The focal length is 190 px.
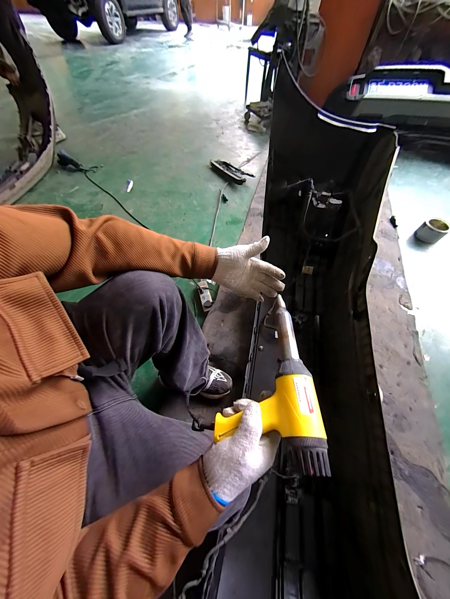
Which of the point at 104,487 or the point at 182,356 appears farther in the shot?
the point at 182,356

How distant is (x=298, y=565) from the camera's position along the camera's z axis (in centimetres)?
47.9

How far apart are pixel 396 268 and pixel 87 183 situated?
7.448 ft

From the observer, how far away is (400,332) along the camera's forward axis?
0.857 meters

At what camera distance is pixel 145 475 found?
368 millimetres

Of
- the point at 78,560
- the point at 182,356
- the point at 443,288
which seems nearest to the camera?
the point at 78,560

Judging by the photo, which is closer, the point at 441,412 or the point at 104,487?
the point at 104,487

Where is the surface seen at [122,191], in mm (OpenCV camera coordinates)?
(-805, -852, 1501)

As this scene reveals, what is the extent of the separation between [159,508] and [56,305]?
310 millimetres

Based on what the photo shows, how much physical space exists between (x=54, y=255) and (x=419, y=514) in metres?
1.102

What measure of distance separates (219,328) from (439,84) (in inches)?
104.94

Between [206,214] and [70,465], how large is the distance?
1.377 m

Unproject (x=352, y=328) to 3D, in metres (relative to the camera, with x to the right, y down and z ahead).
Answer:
(0.441, 0.100, 0.660)

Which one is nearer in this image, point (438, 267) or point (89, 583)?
point (89, 583)

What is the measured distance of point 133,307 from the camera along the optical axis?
344 millimetres

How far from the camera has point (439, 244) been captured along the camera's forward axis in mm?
1162

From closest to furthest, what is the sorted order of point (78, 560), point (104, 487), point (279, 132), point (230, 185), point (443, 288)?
point (78, 560) < point (104, 487) < point (279, 132) < point (443, 288) < point (230, 185)

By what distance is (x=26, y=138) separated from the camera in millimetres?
1517

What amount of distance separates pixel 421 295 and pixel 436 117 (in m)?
1.853

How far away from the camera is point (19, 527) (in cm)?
15.8

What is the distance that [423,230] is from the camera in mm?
1172

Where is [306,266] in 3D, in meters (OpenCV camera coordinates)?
(0.372, -0.150, 0.875)

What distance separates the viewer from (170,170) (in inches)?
66.48
